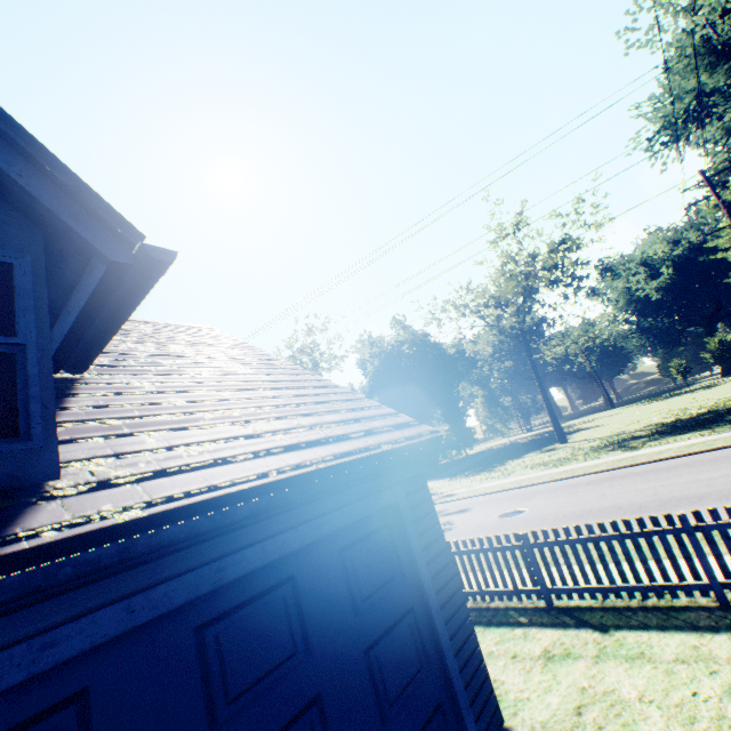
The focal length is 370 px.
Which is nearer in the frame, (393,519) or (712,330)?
(393,519)

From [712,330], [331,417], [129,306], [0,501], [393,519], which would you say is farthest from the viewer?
[712,330]

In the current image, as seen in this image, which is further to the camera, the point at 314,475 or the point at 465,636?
the point at 465,636

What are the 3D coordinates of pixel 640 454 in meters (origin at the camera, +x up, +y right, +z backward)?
(-4.27, 13.25, -17.62)

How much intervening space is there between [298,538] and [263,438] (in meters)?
1.06

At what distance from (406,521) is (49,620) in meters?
3.41

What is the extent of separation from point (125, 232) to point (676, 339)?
8581 centimetres

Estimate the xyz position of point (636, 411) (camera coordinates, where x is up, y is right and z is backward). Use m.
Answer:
(-5.62, 32.93, -44.38)

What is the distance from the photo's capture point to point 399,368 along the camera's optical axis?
56812 mm

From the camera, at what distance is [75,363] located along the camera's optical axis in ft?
13.3

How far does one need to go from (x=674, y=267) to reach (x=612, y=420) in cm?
3304

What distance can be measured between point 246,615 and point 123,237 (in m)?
3.04

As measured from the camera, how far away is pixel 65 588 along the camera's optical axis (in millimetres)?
2104

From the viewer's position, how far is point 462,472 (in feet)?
119

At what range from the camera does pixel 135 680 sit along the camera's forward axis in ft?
7.24

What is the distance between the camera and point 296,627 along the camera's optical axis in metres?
3.05

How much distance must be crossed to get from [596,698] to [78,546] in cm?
577

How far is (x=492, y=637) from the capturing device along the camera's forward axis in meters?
6.28

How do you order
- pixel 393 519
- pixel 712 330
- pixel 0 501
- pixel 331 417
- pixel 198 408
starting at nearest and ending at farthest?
pixel 0 501 → pixel 198 408 → pixel 393 519 → pixel 331 417 → pixel 712 330

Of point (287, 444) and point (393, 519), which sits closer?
point (287, 444)

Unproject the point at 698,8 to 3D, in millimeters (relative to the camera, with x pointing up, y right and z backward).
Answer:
(25833, 24097, -26453)

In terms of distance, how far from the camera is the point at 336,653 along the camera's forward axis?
3.23m

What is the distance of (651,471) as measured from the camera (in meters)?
14.2
